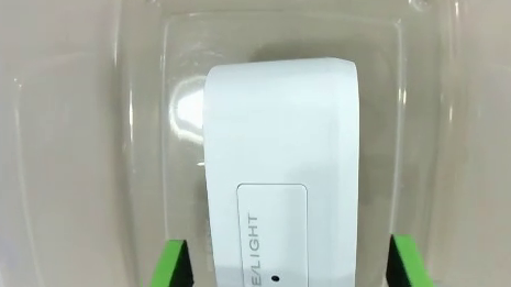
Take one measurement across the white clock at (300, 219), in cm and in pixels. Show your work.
Physical size ≈ 4.6 cm
Opposite edges: (209, 219), (356, 219)
Apparent size = 356 - 209 = 147 px
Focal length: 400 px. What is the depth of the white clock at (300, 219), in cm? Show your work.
Depth = focal length * physical size / apparent size = 400 * 4.6 / 147 = 12.5 cm
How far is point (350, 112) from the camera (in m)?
0.114
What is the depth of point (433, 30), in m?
0.176
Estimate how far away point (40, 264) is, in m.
0.137
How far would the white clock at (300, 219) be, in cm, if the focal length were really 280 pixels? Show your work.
Depth = focal length * physical size / apparent size = 280 * 4.6 / 147 = 8.8 cm
